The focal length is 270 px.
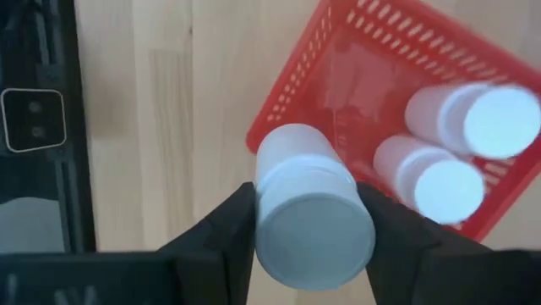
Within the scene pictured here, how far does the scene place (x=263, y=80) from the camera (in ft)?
0.674

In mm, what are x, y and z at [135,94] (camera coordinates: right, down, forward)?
(-106, -46, 214)

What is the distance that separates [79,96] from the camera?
215mm

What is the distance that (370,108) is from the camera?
0.664 feet

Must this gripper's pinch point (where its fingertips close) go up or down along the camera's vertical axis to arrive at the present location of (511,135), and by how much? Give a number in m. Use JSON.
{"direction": "up", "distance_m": 0.027}

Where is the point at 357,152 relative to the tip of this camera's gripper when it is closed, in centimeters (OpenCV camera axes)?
(5.6, -1.8, 10.0)

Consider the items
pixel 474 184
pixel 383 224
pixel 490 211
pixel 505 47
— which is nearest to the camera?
pixel 383 224

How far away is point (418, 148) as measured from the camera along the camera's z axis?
0.541 ft

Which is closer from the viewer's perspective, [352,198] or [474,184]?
[352,198]

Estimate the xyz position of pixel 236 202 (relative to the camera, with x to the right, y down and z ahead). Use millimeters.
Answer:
(-11, 15, 85)

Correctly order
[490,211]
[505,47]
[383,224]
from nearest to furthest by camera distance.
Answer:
[383,224] → [490,211] → [505,47]

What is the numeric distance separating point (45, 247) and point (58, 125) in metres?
0.123

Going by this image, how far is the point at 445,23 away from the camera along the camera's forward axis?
0.158 metres

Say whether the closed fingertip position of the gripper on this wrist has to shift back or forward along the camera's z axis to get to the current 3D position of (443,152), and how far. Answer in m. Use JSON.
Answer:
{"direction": "forward", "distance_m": 0.045}

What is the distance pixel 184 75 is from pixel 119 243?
0.159 m

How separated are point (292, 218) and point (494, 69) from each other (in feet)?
0.547

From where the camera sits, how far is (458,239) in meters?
0.062

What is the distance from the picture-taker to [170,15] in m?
0.201

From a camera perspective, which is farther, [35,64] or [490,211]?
[35,64]

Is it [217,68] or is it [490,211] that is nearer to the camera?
[490,211]

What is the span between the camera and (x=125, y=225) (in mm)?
238

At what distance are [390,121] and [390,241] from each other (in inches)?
6.19

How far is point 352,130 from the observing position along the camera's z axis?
20.7 centimetres

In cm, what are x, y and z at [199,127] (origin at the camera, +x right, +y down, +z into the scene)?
(-5.6, -2.0, 21.6)

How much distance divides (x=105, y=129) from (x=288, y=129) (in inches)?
6.74

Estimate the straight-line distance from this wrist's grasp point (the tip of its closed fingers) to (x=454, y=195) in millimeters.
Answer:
89

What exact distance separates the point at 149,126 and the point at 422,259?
0.213 metres
